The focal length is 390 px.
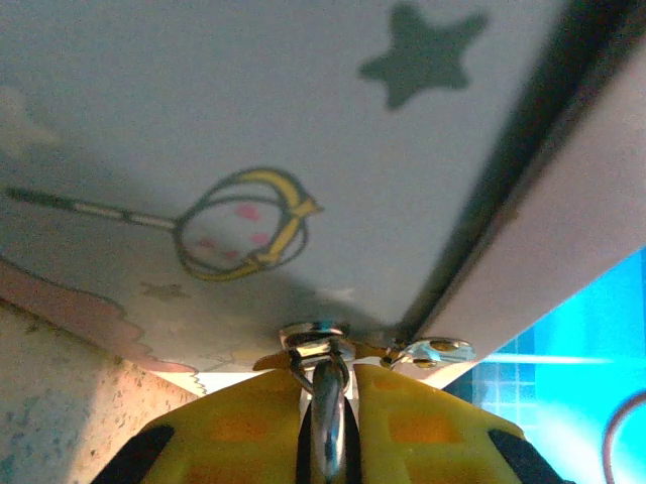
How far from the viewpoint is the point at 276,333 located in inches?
2.91

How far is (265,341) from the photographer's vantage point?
7.8 centimetres

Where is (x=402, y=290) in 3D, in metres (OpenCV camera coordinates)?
(0.012, 0.008, 0.061)

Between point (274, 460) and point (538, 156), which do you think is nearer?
point (538, 156)

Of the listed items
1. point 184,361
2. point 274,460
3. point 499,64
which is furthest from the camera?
point 184,361

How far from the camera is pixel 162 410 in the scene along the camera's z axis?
10.3 cm

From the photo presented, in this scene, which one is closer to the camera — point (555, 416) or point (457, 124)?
point (457, 124)

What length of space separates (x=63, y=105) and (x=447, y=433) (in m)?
0.07

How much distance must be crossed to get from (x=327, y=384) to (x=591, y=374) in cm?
82.0

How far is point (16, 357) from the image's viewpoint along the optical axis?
0.06 metres

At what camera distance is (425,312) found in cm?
6.9

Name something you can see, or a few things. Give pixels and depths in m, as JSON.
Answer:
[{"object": "padlock", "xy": [320, 342], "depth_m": 0.073}]

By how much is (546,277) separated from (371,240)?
2.7 centimetres

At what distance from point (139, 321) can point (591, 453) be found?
879 millimetres

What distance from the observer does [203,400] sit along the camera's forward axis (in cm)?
7.3

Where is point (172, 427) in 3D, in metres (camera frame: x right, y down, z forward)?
(-0.025, 0.031, 0.065)

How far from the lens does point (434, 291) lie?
62 millimetres

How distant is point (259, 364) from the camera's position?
0.294 feet
